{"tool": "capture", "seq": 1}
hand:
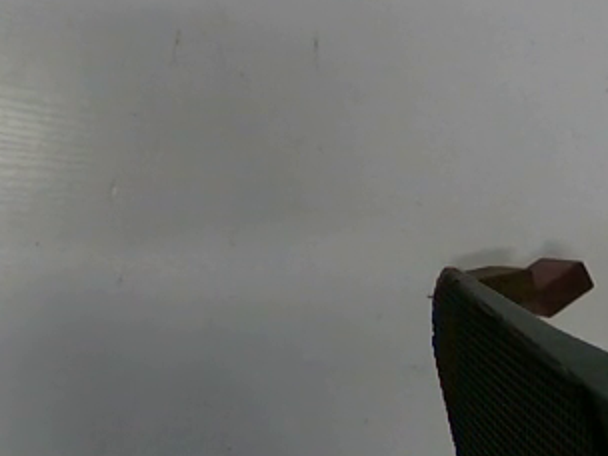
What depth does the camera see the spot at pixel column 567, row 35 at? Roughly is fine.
about 41 centimeters
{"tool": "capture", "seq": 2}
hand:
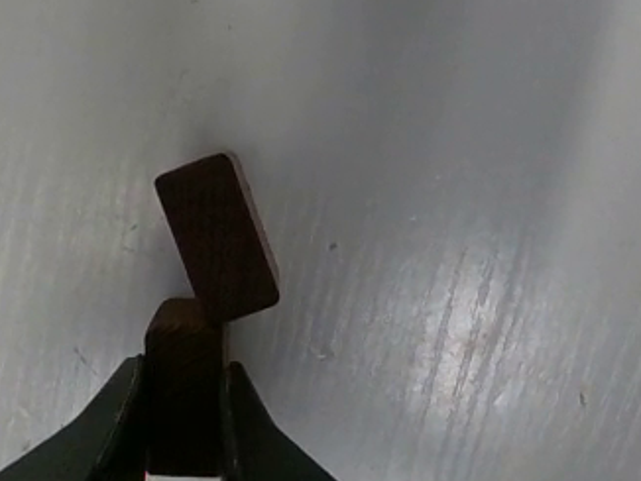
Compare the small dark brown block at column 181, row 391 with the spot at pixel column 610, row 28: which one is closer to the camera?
the small dark brown block at column 181, row 391
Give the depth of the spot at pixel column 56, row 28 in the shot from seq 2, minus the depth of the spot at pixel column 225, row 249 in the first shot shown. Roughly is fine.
-18 centimeters
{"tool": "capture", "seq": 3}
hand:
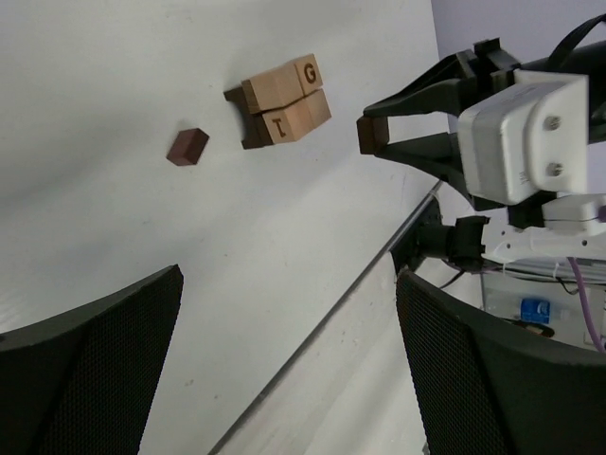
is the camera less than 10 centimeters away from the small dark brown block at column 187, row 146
no
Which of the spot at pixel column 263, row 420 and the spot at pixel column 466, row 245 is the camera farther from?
the spot at pixel column 466, row 245
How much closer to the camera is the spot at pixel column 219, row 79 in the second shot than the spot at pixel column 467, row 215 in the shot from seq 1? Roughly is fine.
22 centimeters
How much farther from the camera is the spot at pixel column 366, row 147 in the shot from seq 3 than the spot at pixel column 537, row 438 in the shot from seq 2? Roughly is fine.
13 centimeters
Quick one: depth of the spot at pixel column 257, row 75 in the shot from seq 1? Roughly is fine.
about 35 centimeters
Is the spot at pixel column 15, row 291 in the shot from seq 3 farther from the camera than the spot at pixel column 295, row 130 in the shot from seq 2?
yes
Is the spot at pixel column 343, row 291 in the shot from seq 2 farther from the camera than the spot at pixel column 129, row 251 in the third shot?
no
